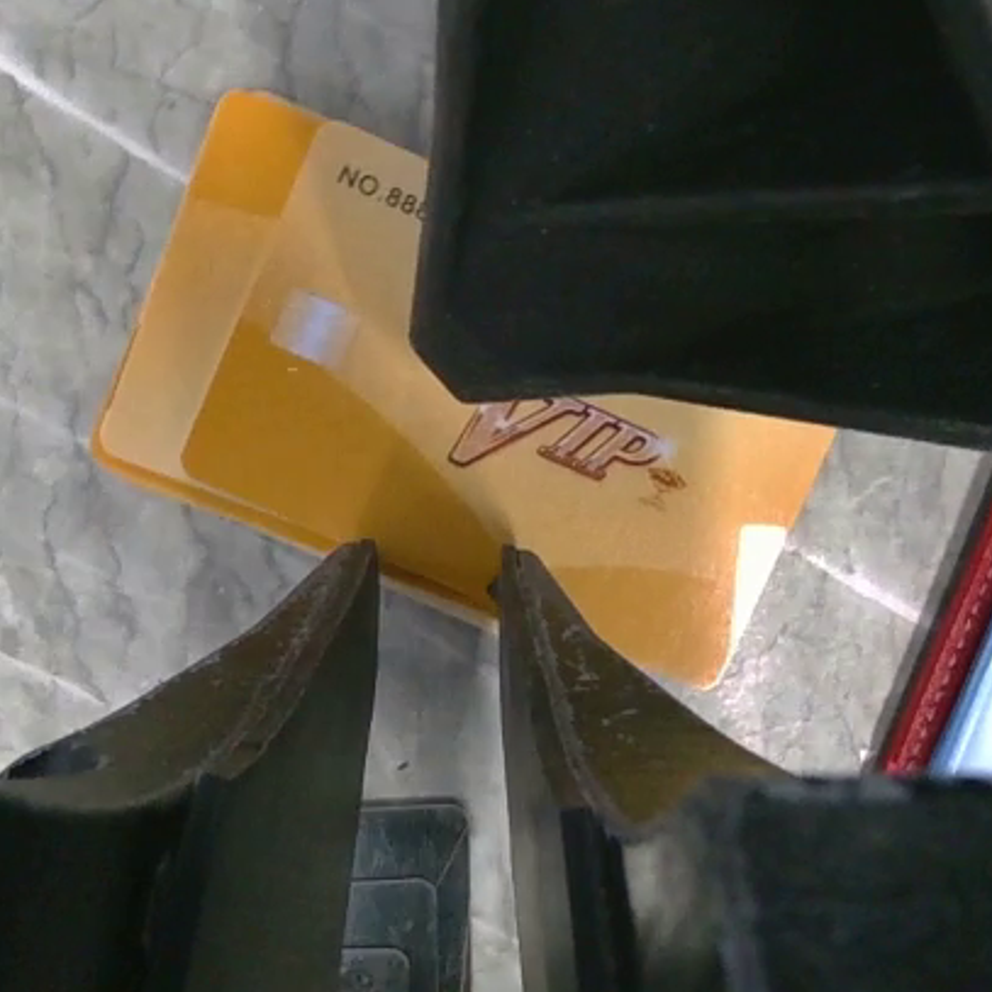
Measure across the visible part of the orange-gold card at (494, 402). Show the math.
Physical span ≈ 9.8 cm
Edge pixels: (159, 271), (792, 519)
Span in pixels = √((792 − 159)² + (519 − 271)²) = 680 px
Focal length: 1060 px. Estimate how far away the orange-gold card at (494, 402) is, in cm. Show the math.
Depth = focal length × physical span ÷ span in pixels = 1060 × 9.8 ÷ 680 = 15.3 cm
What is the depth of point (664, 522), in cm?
15.4
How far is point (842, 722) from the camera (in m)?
0.170
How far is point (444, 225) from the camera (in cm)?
10.4
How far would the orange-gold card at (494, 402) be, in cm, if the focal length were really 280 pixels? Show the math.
Depth = focal length × physical span ÷ span in pixels = 280 × 9.8 ÷ 680 = 4.0 cm
